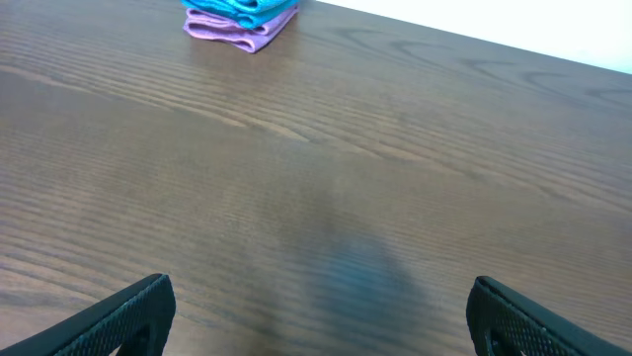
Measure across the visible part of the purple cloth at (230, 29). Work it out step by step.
Actual size ≈ 12.5 cm
Opposite edges: (187, 31), (281, 28)
Size in the image = √((281 - 187)² + (31 - 28)²) = 94 px
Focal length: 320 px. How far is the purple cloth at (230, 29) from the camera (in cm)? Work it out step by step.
Distance from the camera = focal length × actual size / size in the image = 320 × 12.5 / 94 = 42.6 cm
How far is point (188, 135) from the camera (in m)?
0.30
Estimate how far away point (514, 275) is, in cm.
25.7
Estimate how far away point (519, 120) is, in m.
0.41
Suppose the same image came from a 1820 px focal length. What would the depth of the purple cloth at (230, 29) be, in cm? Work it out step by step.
Distance from the camera = focal length × actual size / size in the image = 1820 × 12.5 / 94 = 242.0 cm
